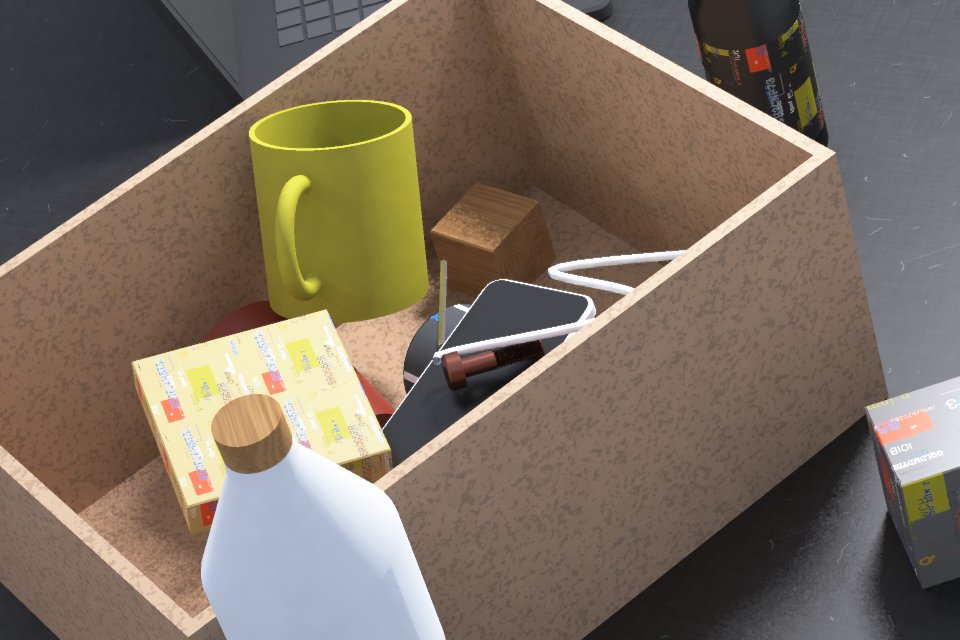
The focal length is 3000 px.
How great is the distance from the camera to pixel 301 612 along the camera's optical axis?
4.045ft

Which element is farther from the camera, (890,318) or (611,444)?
(890,318)

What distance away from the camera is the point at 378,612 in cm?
124.8

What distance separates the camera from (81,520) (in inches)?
55.40

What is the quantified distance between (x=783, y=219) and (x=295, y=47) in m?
0.541

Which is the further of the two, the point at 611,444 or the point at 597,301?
the point at 597,301

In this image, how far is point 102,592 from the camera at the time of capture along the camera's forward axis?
1.431 meters

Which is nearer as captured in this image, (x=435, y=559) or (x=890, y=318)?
(x=435, y=559)

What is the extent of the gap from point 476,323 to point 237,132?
0.593ft

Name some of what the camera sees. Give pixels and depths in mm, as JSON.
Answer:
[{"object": "bolt", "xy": [486, 362], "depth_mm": 1496}, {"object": "cube", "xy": [492, 240], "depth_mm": 1674}]

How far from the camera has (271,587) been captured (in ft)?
4.042

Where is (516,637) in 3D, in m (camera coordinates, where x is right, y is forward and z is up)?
(0.018, 1.475, -0.156)

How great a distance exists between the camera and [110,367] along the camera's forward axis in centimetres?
163.0

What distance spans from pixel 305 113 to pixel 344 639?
46.0 centimetres

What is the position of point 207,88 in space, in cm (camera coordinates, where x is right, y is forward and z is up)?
(-17.6, 193.1, 14.9)

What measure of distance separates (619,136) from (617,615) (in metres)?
0.279

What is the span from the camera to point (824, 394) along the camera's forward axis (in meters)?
1.544

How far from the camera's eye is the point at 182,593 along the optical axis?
1.596m
